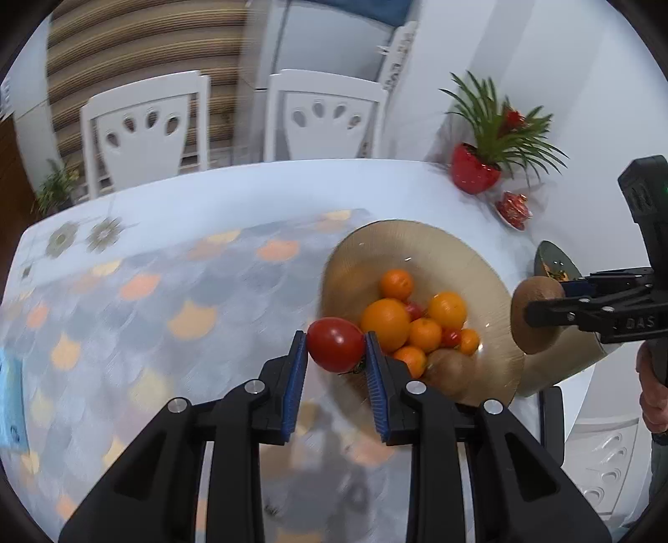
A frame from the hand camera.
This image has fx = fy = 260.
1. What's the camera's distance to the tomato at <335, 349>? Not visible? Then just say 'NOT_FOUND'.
11.2 cm
